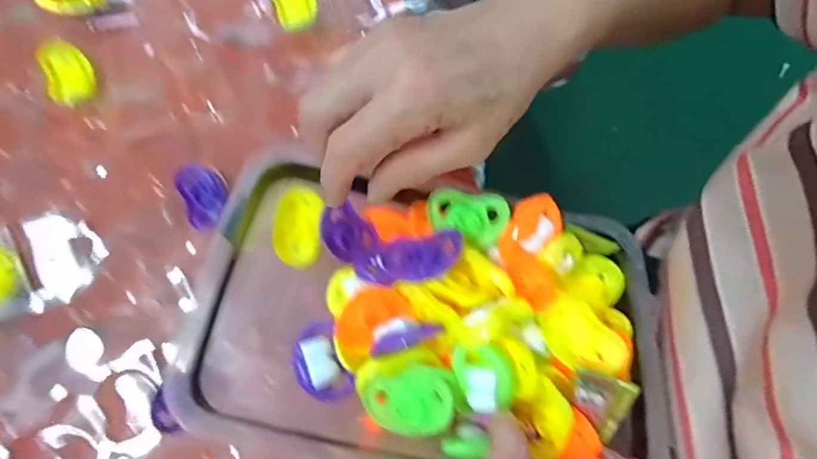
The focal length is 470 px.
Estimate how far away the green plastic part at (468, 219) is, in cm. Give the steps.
Edge pixels: (427, 214), (511, 214)
Actual size ≈ 4.8 cm
Apparent size = 511 - 427 = 84 px
Depth = focal length × actual size / apparent size = 470 × 4.8 / 84 = 26.9 cm
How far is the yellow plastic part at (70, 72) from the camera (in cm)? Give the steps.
Edge pixels: (56, 38), (78, 105)
Actual size ≈ 5.4 cm
Apparent size = √((78 - 56)² + (105 - 38)²) = 71 px
Depth = focal length × actual size / apparent size = 470 × 5.4 / 71 = 35.7 cm
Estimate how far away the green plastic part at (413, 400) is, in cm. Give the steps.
Edge pixels: (360, 399), (455, 399)
Actual size ≈ 4.8 cm
Apparent size = 455 - 360 = 95 px
Depth = focal length × actual size / apparent size = 470 × 4.8 / 95 = 23.7 cm
